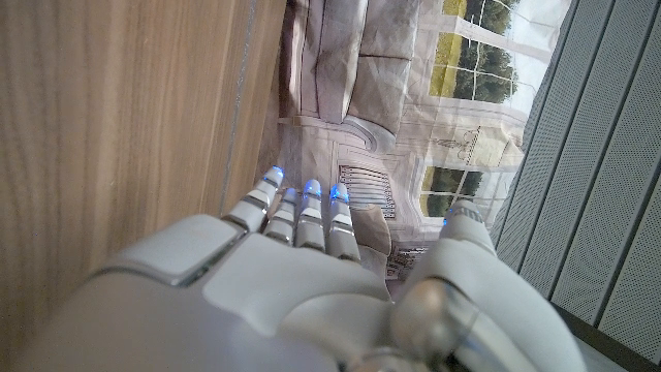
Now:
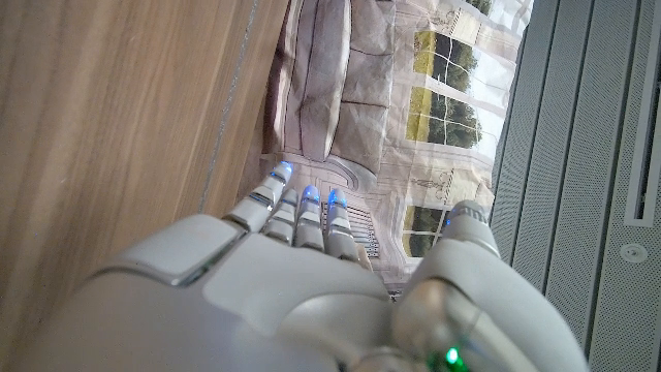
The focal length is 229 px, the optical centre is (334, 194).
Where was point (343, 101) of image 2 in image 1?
[361, 55]
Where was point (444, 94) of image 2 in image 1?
[477, 39]
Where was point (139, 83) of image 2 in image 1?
[158, 81]
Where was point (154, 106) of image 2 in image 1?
[173, 99]
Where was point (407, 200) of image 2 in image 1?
[427, 161]
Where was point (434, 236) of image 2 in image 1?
[453, 196]
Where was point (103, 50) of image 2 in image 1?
[123, 62]
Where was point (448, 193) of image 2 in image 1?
[472, 153]
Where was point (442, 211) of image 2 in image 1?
[464, 172]
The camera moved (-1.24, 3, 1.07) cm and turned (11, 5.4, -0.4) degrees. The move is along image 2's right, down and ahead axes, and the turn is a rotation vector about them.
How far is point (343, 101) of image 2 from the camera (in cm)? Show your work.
Match in image 1: (361, 55)
Lens distortion: small, but non-square pixels can throw off triangulation
Depth by eye: about 70.0 cm
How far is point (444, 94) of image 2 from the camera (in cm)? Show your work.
Match in image 1: (477, 39)
Lens distortion: small, but non-square pixels can throw off triangulation
Depth by eye: about 73.1 cm
